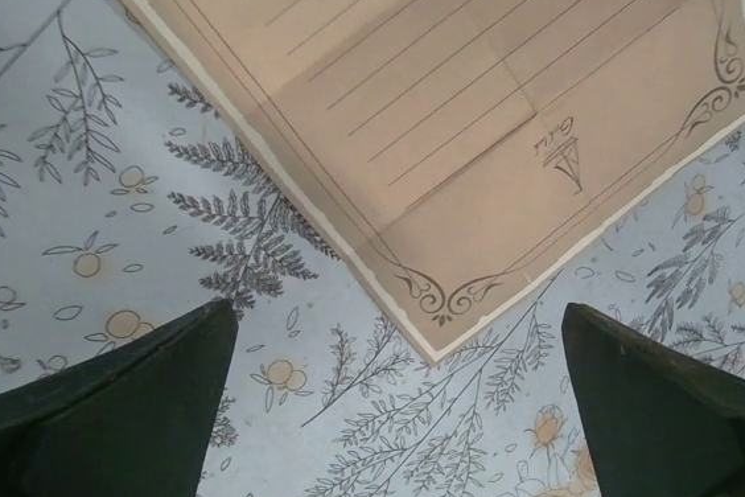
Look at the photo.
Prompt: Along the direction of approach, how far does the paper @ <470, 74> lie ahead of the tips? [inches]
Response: 4.4 inches

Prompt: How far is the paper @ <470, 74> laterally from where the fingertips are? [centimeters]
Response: right 2.9 centimeters

